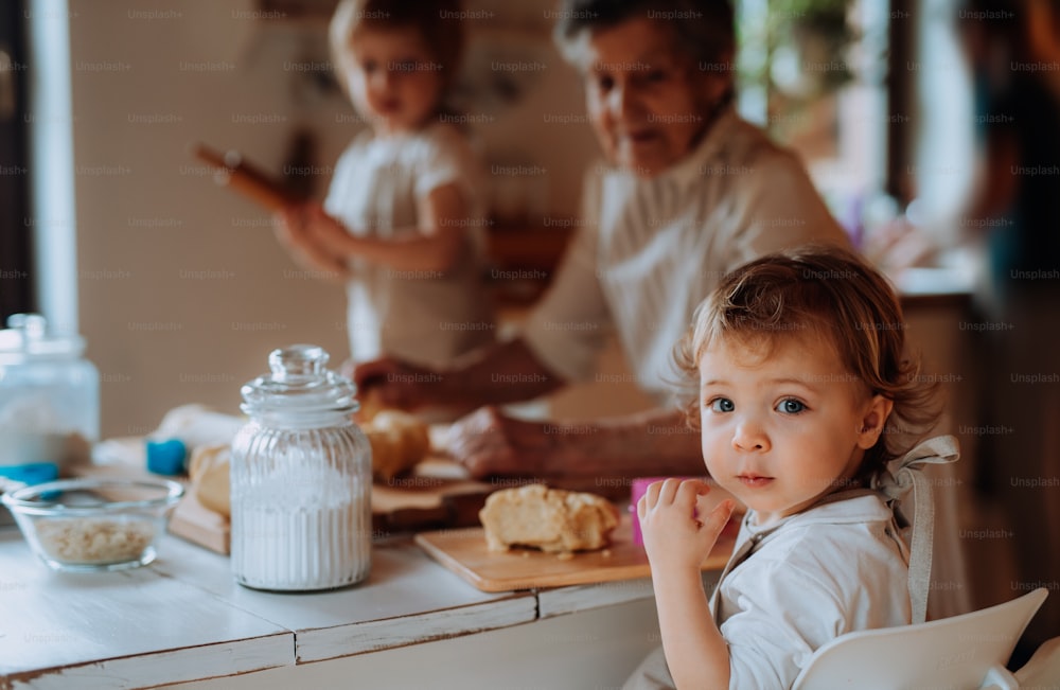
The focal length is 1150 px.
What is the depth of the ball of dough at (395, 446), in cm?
128.4
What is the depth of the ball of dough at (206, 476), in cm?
105.7
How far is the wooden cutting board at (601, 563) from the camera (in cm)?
96.3
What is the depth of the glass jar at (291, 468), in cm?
91.0
